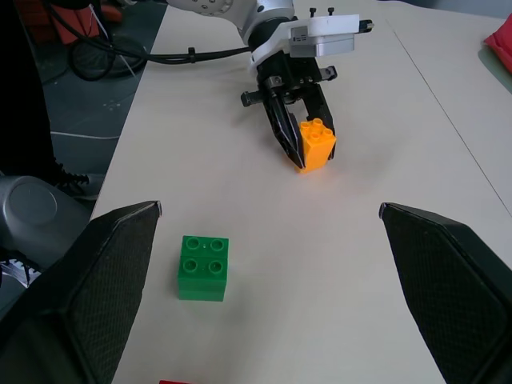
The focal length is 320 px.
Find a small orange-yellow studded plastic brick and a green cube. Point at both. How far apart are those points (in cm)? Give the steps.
Small orange-yellow studded plastic brick: pixel (318, 139), depth ≈ 28.2 cm
Green cube: pixel (203, 259), depth ≈ 20.0 cm
Difference across the image ≈ 12.7 cm
Depth difference = 28.2 - 20.0 = 8.2 cm
Distance = sqrt(difference across the image^2 + depth difference^2) = sqrt(12.7^2 + 8.2^2) = 15.1 cm
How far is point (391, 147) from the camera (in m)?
0.351
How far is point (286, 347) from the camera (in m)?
0.208
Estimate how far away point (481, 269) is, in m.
0.060
